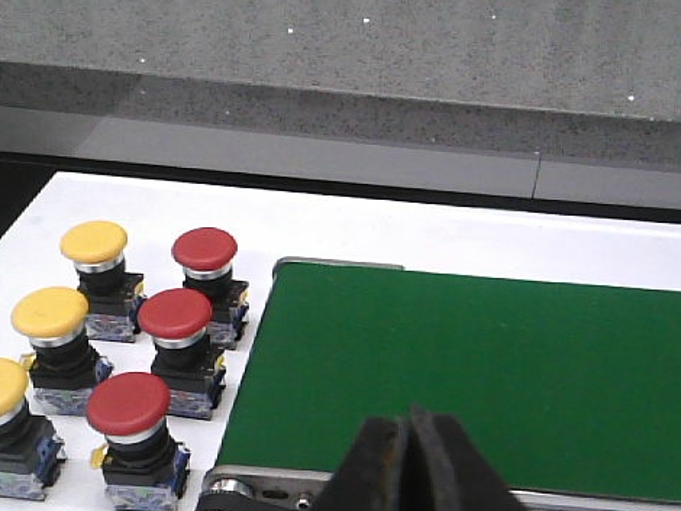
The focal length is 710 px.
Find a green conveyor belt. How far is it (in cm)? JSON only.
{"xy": [623, 393], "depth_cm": 36.6}
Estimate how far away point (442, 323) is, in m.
0.400
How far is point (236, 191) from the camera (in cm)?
60.9
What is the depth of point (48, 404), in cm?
41.9
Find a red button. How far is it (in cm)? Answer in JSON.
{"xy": [128, 403], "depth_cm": 34.1}
